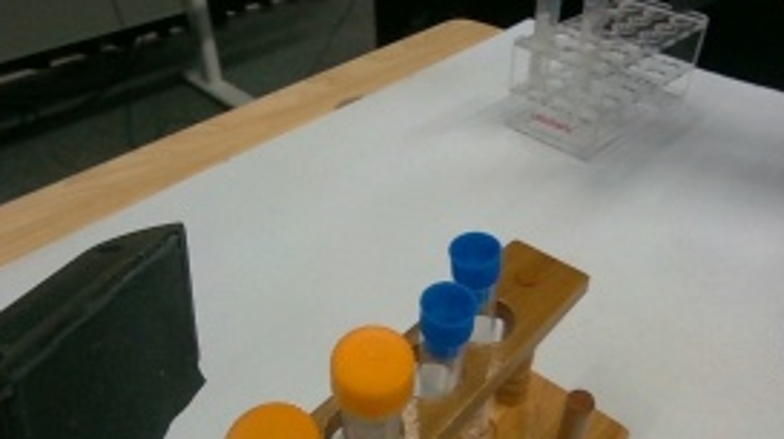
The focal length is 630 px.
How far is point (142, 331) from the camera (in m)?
0.077
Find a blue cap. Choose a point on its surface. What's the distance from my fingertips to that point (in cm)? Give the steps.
Where the fingertips would meet: pixel (486, 269), depth: about 11.4 cm
Blue cap: pixel (449, 299), depth: about 17.6 cm
Forward = object depth - fingertip depth = 17.6 - 11.4 = 6.2 cm
Right of the fingertips: about -0.5 cm
Down from the fingertips: about 1.3 cm
Distance = sqrt(forward^2 + right^2 + down^2) = sqrt(6.2^2 + (-0.5)^2 + 1.3^2) = 6.4 cm
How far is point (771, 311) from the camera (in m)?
0.344
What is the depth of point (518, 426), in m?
0.267
